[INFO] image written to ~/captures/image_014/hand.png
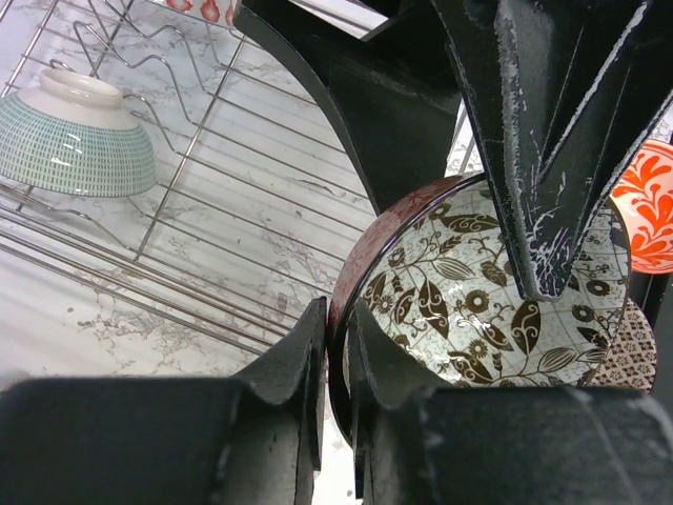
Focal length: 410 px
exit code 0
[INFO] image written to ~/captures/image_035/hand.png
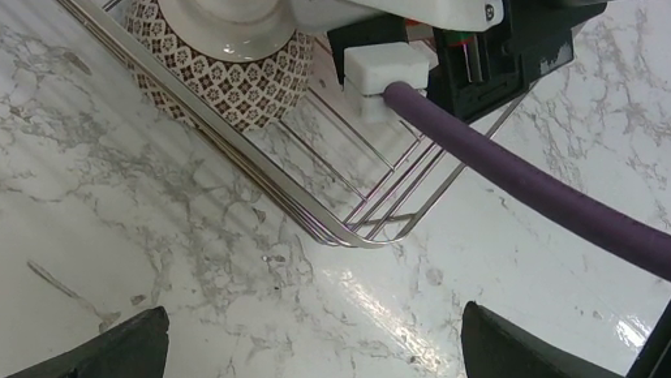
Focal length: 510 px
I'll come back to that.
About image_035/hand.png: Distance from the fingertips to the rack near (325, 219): 9 centimeters.
